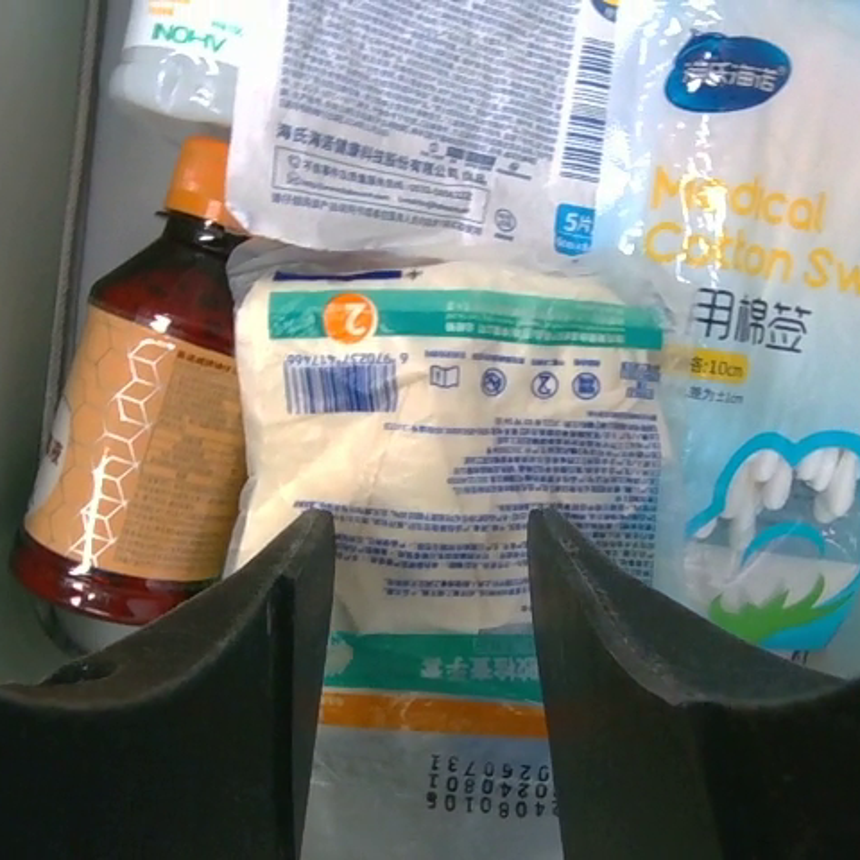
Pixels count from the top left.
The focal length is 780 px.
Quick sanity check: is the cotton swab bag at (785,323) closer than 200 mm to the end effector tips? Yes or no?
Yes
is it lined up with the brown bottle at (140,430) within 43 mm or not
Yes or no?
No
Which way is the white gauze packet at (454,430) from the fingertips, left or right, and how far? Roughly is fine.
5 mm right
